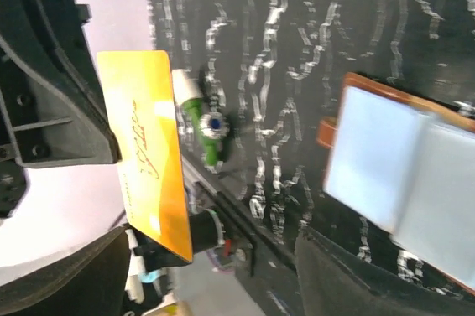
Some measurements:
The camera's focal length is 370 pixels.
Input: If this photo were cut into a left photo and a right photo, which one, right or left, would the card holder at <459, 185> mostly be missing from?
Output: Left
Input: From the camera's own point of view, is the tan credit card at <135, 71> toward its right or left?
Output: Left
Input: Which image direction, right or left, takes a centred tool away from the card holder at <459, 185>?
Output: Left
